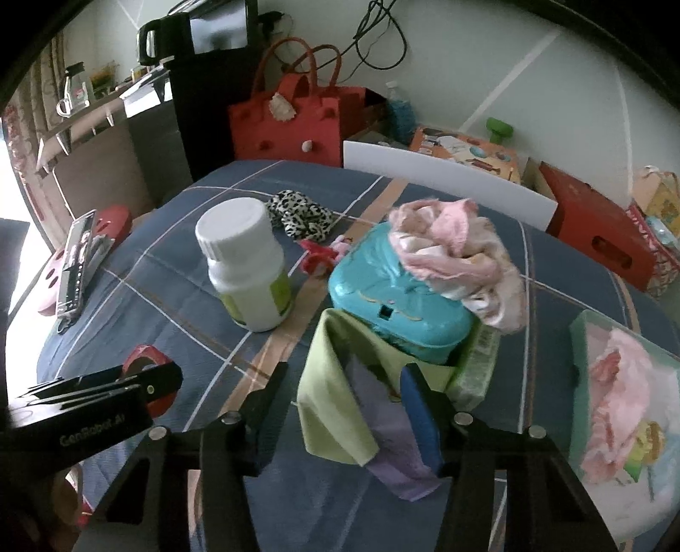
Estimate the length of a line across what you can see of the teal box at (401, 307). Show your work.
Physical span ≈ 8.4 cm
Endpoints: (349, 252), (448, 358)
Span in the image = √((448 - 349)² + (358 - 252)²) = 145 px
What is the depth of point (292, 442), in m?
0.158
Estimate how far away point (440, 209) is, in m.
0.134
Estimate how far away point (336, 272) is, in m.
0.147
